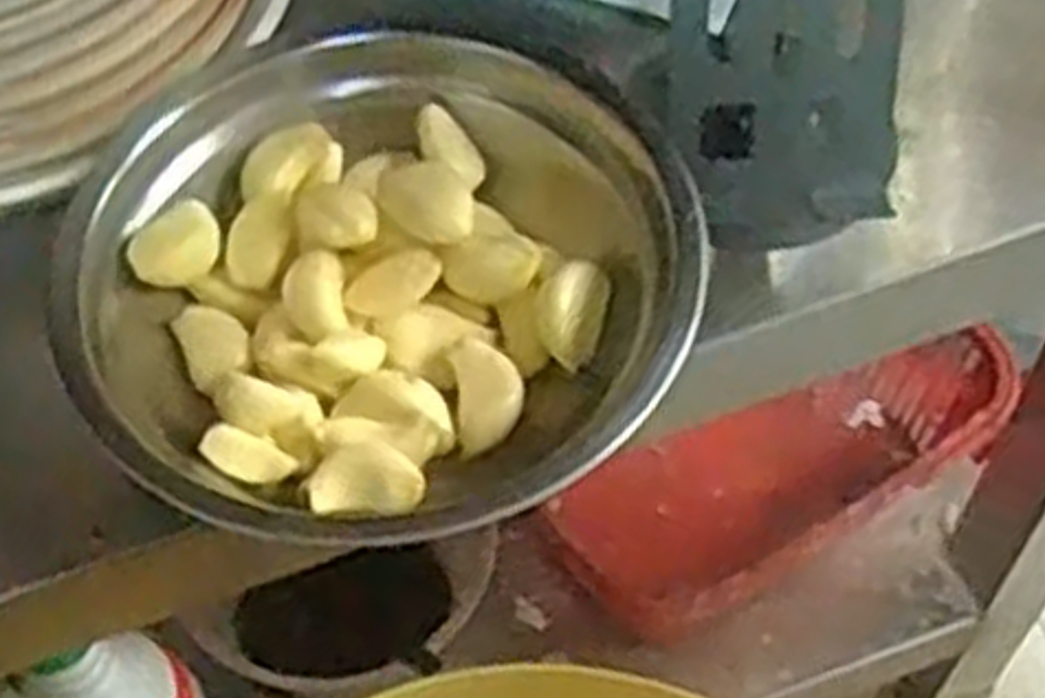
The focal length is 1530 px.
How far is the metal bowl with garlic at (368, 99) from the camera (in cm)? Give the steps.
Endpoints: (47, 291), (709, 287)
True size ≈ 17.6 cm
Size in the image = √((709 - 47)² + (291 - 287)²) = 662 px
Depth = focal length · true size / size in the image = 1530 · 17.6 / 662 = 40.7 cm
